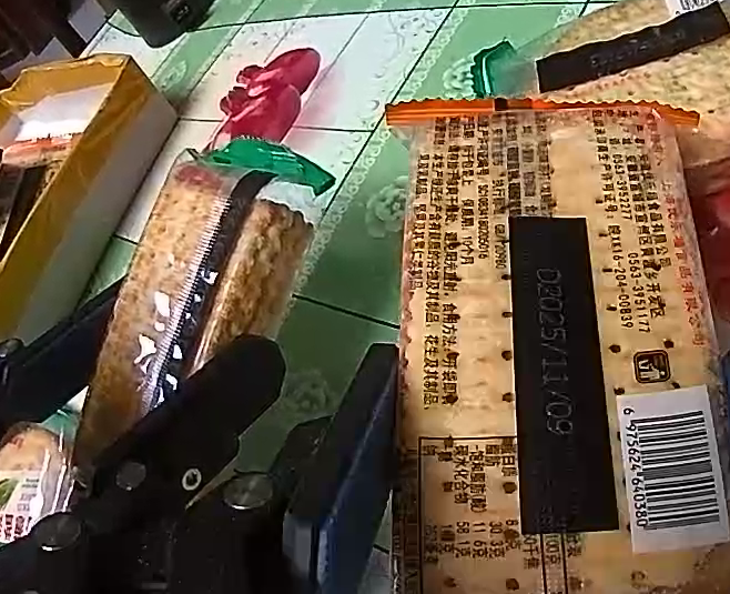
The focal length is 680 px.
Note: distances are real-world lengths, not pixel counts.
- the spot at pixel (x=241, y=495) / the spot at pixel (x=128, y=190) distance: 26 cm
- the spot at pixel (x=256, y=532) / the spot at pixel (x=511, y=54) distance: 17 cm
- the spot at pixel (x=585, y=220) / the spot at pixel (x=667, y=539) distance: 6 cm
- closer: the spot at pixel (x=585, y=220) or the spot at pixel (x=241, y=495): the spot at pixel (x=241, y=495)
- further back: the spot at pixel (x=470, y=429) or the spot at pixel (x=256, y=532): the spot at pixel (x=470, y=429)
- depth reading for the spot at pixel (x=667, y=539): 9 cm
